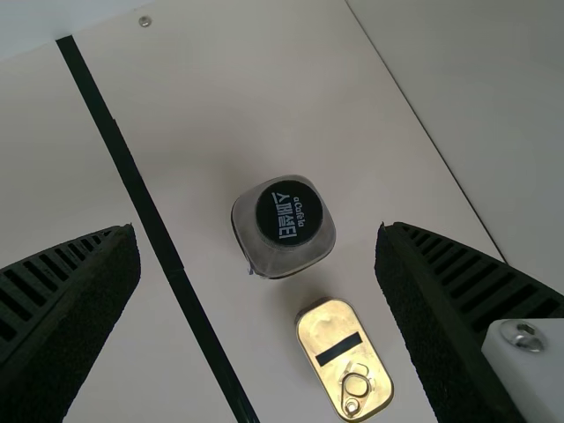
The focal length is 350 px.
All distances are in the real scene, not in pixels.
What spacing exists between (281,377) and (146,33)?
1.305ft

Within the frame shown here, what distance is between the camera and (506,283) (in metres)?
0.08

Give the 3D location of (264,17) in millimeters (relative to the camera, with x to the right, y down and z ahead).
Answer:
(-21, -227, 403)

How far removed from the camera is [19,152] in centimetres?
35.7

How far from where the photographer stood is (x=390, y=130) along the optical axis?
0.39 metres

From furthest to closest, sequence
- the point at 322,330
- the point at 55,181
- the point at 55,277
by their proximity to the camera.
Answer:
the point at 55,181
the point at 322,330
the point at 55,277

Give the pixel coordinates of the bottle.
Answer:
(283, 252)

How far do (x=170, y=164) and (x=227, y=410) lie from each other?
0.25m

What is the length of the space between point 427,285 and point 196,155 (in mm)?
323

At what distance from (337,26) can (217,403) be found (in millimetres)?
427

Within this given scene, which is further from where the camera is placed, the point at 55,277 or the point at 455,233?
the point at 455,233

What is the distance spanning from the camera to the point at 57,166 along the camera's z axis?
357 millimetres

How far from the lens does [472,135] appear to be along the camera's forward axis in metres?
0.33

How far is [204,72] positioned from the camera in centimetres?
38.6

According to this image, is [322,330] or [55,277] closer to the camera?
[55,277]

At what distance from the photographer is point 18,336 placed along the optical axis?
66mm

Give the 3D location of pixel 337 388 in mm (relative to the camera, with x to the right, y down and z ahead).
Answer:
(46, 151, 293)

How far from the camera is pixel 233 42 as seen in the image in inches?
15.53

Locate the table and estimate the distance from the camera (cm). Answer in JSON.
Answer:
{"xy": [204, 131], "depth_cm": 37.3}
